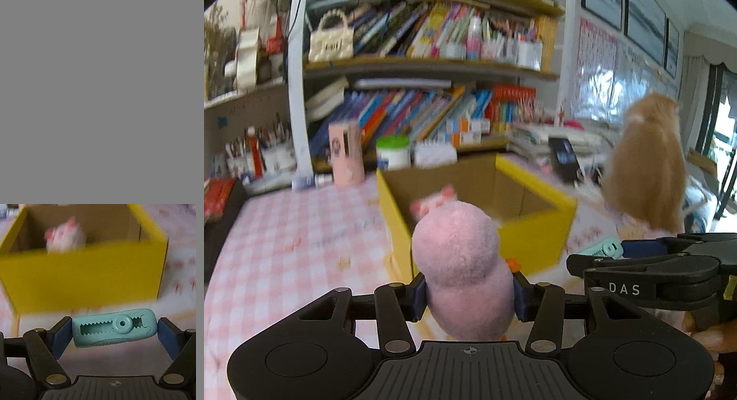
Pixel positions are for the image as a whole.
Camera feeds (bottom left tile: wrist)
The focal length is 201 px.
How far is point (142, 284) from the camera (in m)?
0.306
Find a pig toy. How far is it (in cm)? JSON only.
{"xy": [65, 237], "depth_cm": 37.2}
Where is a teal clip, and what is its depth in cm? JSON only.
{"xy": [115, 331], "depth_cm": 12.9}
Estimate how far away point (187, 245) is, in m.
0.485
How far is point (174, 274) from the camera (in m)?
0.394
